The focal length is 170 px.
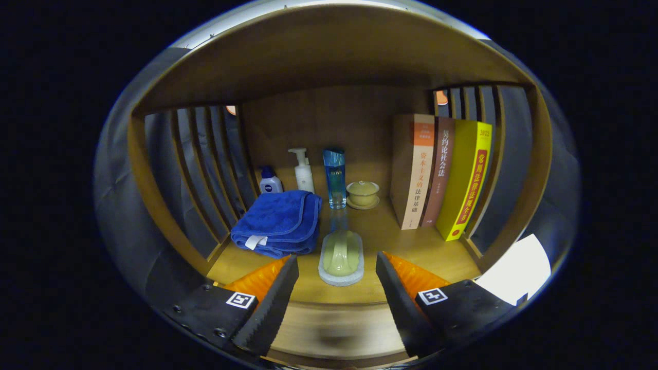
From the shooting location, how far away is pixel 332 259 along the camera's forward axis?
9.62 inches

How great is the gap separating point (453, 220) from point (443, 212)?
0.04 m

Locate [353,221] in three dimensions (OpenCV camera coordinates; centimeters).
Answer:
(5.0, 8.5, 40.9)

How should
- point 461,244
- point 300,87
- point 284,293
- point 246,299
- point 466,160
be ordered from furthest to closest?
point 300,87
point 461,244
point 466,160
point 284,293
point 246,299

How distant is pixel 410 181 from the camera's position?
30.2 cm

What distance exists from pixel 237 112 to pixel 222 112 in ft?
0.25

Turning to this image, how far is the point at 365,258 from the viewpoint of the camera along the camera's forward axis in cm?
29.7

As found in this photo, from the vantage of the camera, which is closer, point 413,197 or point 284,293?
point 284,293

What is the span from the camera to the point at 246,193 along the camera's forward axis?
461 mm

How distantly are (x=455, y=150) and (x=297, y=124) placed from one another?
1.284ft

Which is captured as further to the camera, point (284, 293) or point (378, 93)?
point (378, 93)

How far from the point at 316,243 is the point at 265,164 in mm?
315

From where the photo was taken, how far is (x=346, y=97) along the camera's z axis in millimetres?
376

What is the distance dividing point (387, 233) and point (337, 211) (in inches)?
6.10

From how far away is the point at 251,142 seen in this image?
0.45 m

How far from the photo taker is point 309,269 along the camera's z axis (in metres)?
0.28

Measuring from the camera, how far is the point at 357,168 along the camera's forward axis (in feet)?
1.54

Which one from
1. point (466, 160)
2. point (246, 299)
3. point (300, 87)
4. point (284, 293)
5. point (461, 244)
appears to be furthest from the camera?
point (300, 87)

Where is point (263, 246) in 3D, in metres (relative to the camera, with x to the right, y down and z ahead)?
(-0.136, 0.123, 0.292)

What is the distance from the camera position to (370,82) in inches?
13.12

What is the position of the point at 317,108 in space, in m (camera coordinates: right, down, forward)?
(-0.042, -0.253, 0.395)

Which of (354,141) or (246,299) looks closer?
(246,299)

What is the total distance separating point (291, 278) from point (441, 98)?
54.4cm
